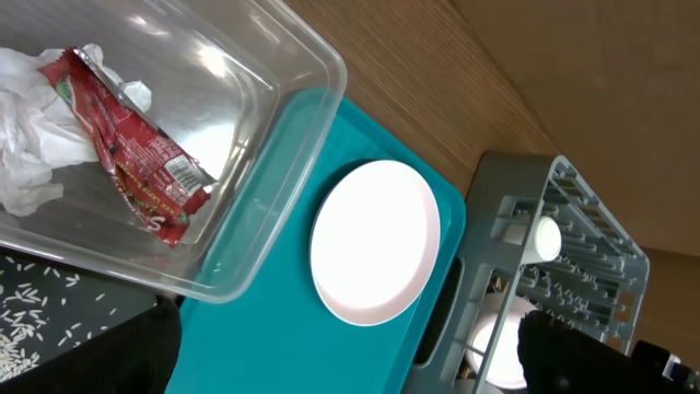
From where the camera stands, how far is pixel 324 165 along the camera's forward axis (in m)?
0.369

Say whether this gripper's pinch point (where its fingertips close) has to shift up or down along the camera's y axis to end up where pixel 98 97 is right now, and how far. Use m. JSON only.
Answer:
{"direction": "up", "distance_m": 0.095}

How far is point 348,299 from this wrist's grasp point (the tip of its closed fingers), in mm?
315

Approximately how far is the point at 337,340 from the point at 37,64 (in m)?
0.352

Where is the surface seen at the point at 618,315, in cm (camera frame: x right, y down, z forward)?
(55.2, 24.3, 72.7)

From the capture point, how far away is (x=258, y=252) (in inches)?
9.07

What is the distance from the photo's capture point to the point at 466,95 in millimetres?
494

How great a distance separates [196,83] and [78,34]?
0.080 metres

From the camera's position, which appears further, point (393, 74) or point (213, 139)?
point (393, 74)

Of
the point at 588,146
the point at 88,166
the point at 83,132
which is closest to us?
the point at 83,132

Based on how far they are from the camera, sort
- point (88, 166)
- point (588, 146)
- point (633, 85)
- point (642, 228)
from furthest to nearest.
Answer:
point (642, 228)
point (588, 146)
point (633, 85)
point (88, 166)

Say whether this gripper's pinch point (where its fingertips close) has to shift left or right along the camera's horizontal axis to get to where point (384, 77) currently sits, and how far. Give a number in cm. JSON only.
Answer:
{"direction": "right", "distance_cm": 3.8}

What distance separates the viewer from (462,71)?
48.4 cm

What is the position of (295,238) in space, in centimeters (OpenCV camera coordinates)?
(-5.6, 4.0, 35.8)

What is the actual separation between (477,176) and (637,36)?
0.236m

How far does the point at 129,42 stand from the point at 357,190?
0.790ft

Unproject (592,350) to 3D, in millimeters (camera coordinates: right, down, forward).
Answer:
(48, 30, 69)

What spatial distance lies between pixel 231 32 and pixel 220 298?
8.02 inches

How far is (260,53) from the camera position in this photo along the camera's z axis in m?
0.290

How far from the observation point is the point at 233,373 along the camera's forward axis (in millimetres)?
334

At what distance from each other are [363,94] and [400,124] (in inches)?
2.49

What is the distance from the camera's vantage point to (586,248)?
72.7cm

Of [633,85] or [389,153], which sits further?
[633,85]

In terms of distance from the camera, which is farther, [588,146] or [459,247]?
[588,146]

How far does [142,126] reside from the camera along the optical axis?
23.6 centimetres

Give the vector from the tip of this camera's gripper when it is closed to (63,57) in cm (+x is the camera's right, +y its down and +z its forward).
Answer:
(-15.6, -11.1, 9.7)

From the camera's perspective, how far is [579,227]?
64.2 centimetres
